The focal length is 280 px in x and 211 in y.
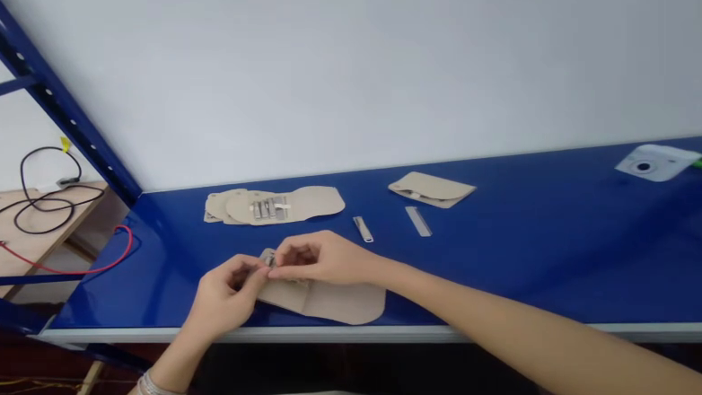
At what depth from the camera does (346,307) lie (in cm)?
31.0

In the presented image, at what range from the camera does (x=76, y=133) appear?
1.294ft

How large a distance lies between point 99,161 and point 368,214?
513 millimetres

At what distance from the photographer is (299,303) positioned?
0.297 meters

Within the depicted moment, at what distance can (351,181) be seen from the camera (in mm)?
557

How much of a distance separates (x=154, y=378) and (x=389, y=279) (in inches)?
10.48

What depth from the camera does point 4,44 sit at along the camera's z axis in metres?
0.292

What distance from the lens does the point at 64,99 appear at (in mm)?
363

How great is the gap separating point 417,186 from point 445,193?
0.041m

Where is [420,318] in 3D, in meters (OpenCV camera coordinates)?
(0.072, 0.172, 0.326)

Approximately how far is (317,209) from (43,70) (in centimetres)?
49.5

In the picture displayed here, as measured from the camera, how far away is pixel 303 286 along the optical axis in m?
0.326

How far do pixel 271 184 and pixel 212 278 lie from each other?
0.331 meters

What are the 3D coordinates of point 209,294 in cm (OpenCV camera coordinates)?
(-13.5, 12.9, 24.5)

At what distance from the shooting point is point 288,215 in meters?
0.456

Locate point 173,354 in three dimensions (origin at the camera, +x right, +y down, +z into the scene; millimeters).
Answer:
(-163, 203, 213)

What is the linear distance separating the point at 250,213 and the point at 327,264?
207 millimetres

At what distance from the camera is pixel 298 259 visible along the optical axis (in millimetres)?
339
